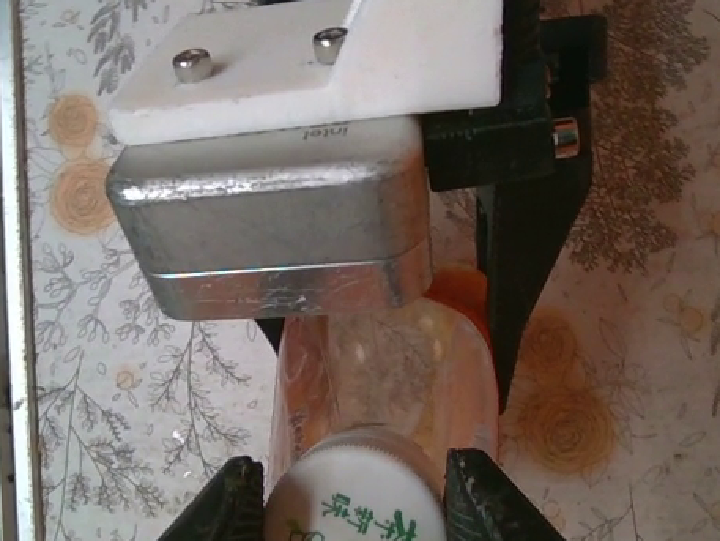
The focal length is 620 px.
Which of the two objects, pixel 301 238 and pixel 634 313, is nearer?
pixel 301 238

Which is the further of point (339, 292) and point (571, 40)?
point (571, 40)

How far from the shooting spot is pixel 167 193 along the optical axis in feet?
0.28

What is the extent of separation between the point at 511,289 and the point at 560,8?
206mm

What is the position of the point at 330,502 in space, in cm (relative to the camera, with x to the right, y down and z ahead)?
(-0.5, 3.6, 9.4)

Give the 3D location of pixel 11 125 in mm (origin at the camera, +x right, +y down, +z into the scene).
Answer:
(-183, -76, 315)

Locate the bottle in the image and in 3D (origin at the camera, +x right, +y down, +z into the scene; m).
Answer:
(378,366), at (0.005, 0.024, 0.157)

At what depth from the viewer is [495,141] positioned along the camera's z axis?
3.84 inches

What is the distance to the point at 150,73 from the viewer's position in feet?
0.32

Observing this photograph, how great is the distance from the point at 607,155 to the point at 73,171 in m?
0.27

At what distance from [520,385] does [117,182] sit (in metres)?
0.24

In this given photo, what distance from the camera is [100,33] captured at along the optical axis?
0.32 meters

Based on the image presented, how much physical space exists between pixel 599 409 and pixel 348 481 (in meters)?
0.23

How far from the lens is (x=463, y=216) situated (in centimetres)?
29.9

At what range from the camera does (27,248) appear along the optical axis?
31.2cm

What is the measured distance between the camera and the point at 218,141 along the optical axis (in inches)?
3.53

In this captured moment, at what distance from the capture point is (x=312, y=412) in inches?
6.01
